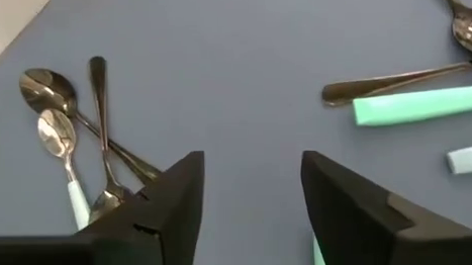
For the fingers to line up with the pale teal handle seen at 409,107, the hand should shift 0.107 m to the right.
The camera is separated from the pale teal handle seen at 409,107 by 0.215 m.
